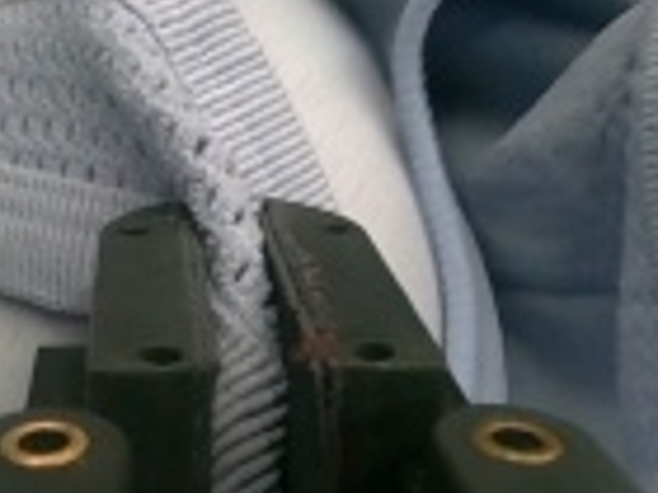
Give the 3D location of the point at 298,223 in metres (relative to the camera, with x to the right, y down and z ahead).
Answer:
(-0.004, -0.002, 0.110)

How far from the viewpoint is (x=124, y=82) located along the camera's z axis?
0.366ft

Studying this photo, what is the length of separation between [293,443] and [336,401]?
1.0cm

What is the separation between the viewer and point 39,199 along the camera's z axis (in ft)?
0.379

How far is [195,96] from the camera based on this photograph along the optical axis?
0.114 meters

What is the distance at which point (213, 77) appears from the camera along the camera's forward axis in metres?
0.118

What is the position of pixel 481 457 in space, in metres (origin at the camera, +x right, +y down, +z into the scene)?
(0.011, 0.016, 0.078)

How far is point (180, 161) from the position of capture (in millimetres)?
111

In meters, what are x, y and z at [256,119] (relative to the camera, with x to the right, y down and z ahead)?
(-0.009, -0.014, 0.119)

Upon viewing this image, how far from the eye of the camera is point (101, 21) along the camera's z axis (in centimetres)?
11.5

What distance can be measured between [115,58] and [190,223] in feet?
0.067

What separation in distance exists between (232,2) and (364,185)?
28 millimetres

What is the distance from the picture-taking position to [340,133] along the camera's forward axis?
132mm

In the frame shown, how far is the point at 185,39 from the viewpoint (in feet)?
0.387

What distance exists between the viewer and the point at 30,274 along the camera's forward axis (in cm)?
11.5
